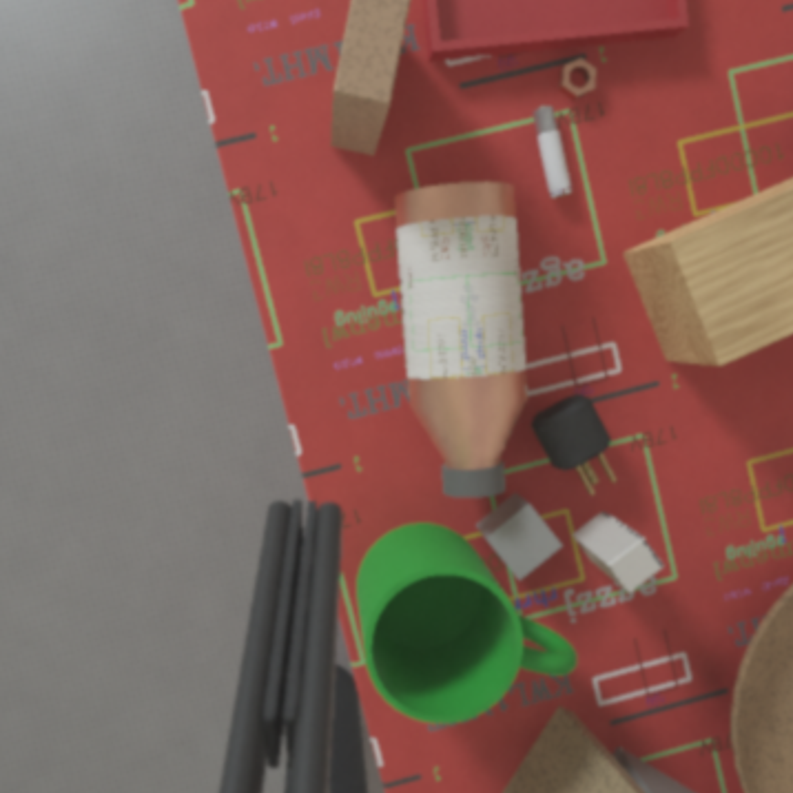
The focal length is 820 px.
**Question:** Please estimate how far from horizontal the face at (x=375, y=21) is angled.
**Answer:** 0°

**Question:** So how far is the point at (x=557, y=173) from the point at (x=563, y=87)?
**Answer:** 1.7 in

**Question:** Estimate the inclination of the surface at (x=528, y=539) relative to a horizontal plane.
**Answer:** 0°

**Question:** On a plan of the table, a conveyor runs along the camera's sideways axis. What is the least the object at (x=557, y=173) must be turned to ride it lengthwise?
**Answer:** 77°

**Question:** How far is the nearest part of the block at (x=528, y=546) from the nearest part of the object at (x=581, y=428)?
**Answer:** 0.9 in

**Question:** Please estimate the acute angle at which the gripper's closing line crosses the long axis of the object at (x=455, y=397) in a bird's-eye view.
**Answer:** 85°

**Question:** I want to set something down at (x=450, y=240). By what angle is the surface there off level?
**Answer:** 15°

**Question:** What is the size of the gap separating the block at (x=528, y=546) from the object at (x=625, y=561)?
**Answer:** 0.5 in

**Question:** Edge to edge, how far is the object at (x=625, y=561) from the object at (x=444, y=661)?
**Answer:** 1.4 in

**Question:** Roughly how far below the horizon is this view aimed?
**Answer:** 83°

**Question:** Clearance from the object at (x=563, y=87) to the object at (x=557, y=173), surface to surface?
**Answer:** 0.4 in

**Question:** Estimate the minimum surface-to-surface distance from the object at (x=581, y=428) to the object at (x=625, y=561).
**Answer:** 0.7 in

